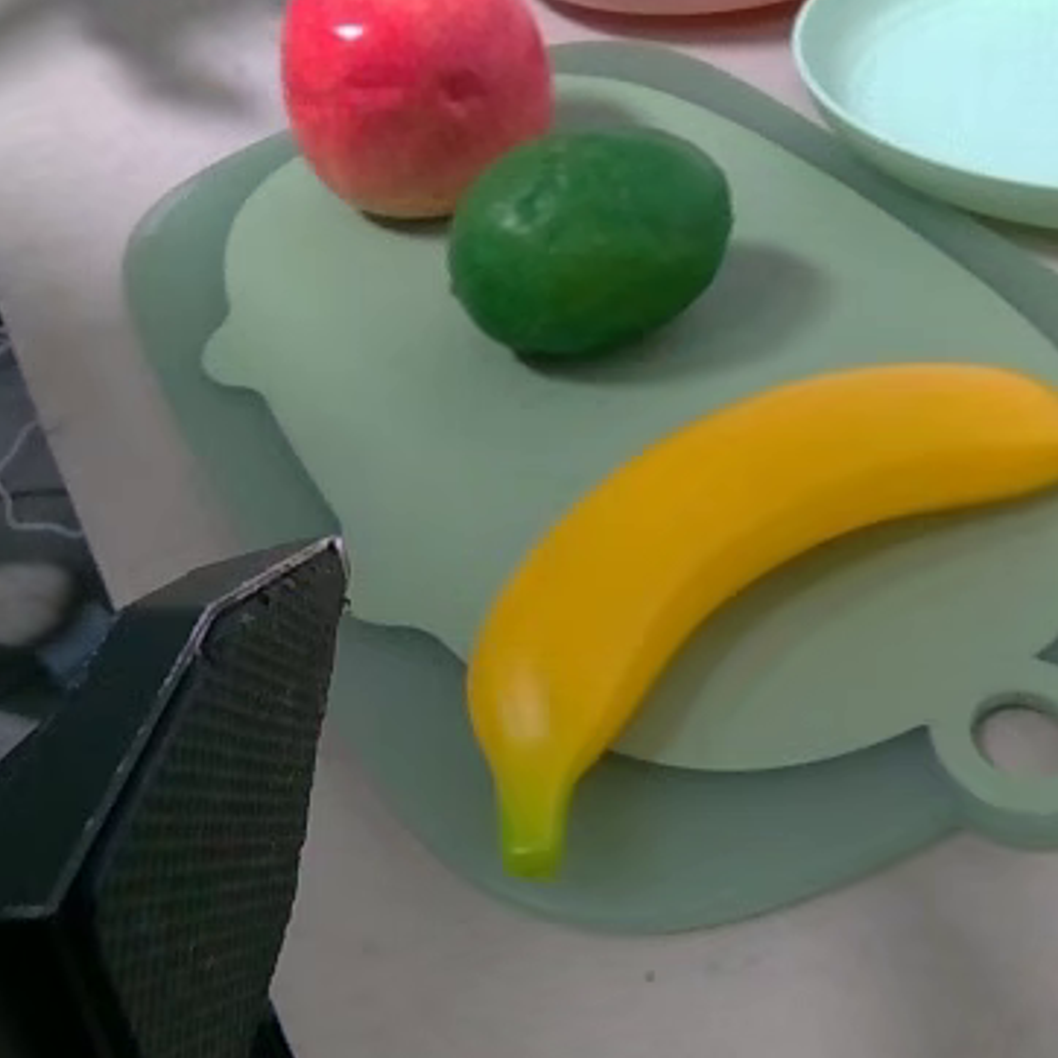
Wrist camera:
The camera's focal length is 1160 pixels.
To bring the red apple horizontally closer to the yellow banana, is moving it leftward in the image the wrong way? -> Yes
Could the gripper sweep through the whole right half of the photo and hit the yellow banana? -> Yes
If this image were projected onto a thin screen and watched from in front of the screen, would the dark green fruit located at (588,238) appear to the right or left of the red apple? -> Right
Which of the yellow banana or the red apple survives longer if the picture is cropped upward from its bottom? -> The red apple
